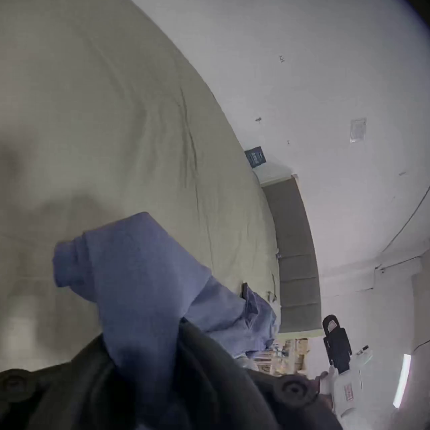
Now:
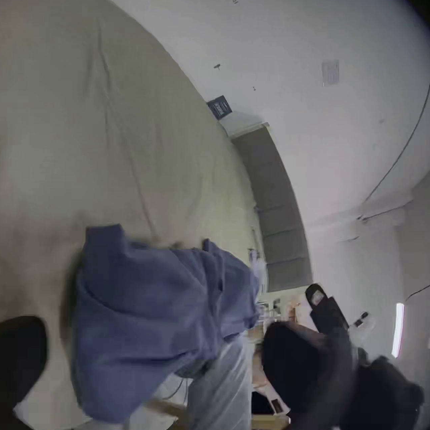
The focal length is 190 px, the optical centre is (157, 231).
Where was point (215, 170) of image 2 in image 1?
[249, 223]
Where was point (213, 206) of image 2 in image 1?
[246, 255]
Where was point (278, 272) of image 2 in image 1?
[291, 315]
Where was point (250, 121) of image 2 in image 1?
[280, 172]
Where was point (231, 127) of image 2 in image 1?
[263, 176]
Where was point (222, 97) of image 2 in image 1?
[259, 148]
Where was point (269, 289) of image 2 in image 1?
[281, 330]
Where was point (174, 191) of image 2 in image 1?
[225, 245]
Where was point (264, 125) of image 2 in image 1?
[293, 177]
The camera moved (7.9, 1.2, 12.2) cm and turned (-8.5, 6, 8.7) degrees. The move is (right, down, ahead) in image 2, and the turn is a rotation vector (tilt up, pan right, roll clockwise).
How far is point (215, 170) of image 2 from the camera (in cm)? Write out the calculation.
Same point in image 1: (249, 223)
Lens distortion: too large to triangulate
Depth ≈ 52.1 cm
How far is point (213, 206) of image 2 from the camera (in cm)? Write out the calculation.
Same point in image 1: (246, 255)
Lens distortion: too large to triangulate
Depth ≈ 42.8 cm
